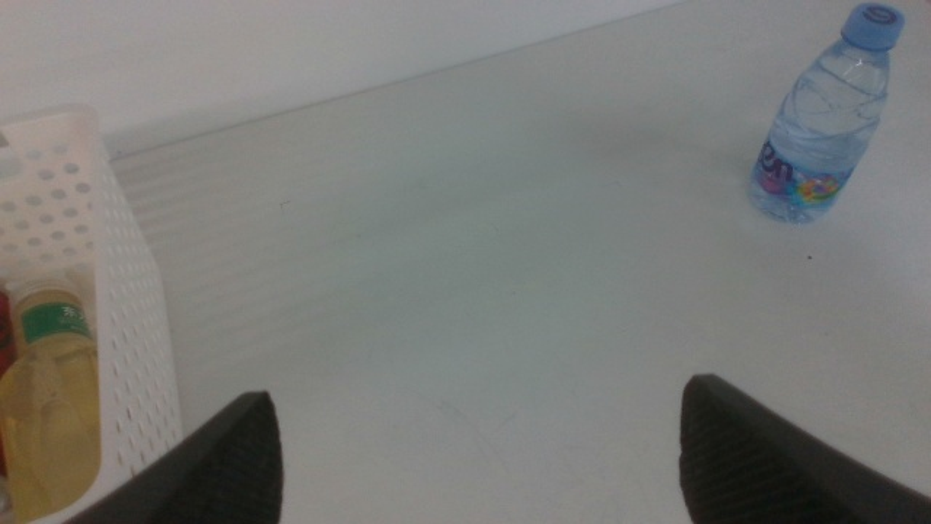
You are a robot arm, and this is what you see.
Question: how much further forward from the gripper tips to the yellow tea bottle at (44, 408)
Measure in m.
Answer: Along the tool axis, the yellow tea bottle at (44, 408) sits beyond the tool tip by 0.200 m.

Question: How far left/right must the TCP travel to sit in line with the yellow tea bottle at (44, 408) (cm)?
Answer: The horizontal offset in the image from the tool tip to the yellow tea bottle at (44, 408) is 22.6 cm left.

